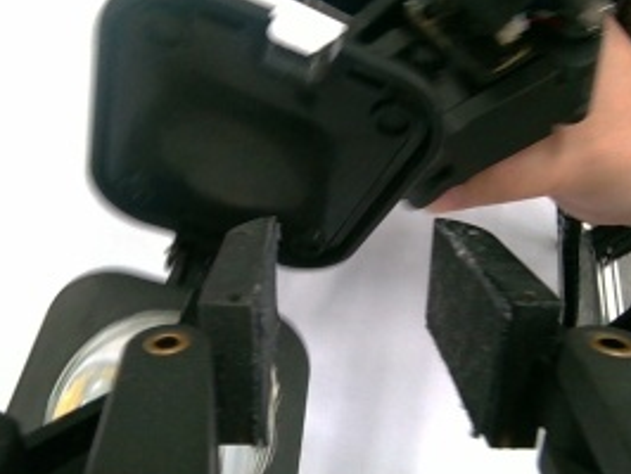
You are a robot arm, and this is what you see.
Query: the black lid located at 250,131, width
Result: approximately 7.3 cm
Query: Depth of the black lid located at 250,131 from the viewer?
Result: approximately 11.6 cm
